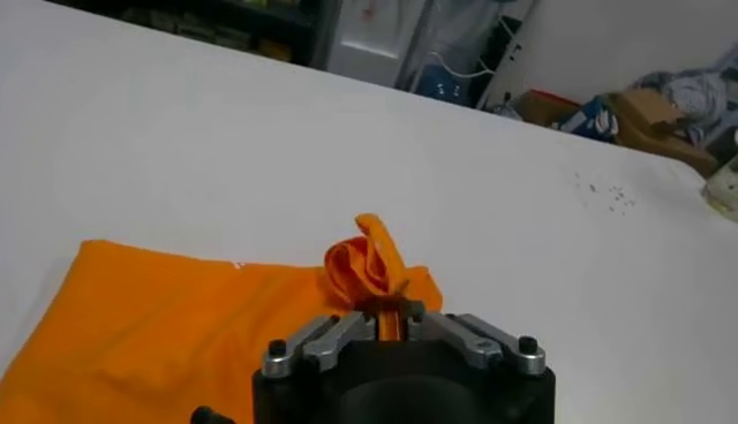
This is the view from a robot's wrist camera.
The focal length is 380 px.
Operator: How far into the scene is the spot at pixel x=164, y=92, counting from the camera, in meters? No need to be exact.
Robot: The spot at pixel x=164, y=92 sits about 0.42 meters away.
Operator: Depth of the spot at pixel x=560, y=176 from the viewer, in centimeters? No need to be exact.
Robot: Approximately 57 centimeters.
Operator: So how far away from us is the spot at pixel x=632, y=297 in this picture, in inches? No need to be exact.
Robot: The spot at pixel x=632, y=297 sits about 17 inches away.
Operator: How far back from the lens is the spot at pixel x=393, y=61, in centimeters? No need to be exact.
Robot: It's roughly 154 centimeters from the lens.
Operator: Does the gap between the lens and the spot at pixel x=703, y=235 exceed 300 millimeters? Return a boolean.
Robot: True
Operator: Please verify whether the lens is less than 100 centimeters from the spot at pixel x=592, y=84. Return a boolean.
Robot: False
